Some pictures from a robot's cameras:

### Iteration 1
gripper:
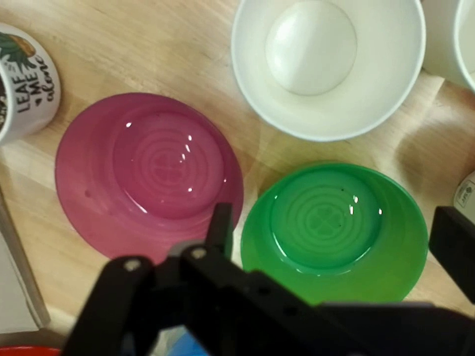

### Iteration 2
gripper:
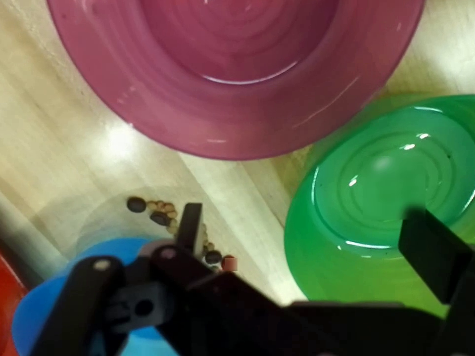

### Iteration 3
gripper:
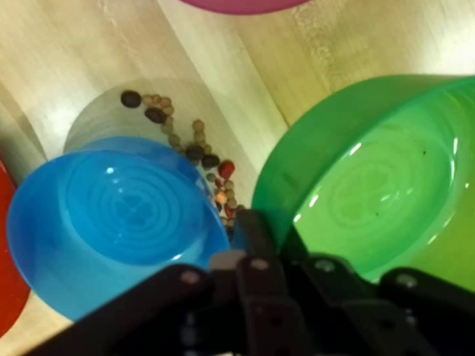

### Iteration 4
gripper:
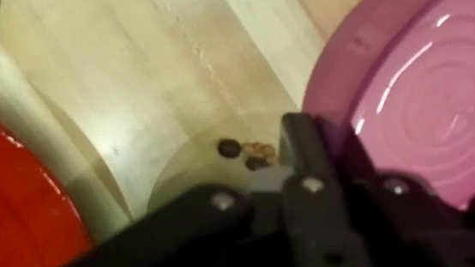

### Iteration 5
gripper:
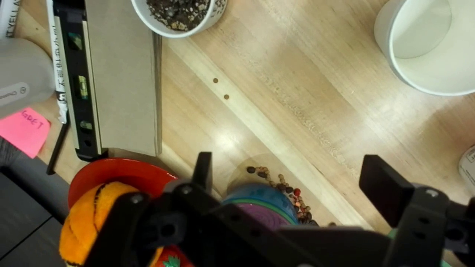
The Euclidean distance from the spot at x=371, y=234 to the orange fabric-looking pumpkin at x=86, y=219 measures 350 mm.
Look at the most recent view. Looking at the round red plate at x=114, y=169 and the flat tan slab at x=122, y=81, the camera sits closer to the flat tan slab.
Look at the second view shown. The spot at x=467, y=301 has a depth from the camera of 88 mm.
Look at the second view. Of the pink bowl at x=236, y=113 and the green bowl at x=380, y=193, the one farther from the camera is the green bowl.
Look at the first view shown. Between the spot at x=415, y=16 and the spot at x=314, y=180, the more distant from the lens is the spot at x=314, y=180.
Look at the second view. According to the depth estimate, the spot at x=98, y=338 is 82 mm from the camera.
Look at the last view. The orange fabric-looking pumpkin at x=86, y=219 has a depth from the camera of 341 mm.
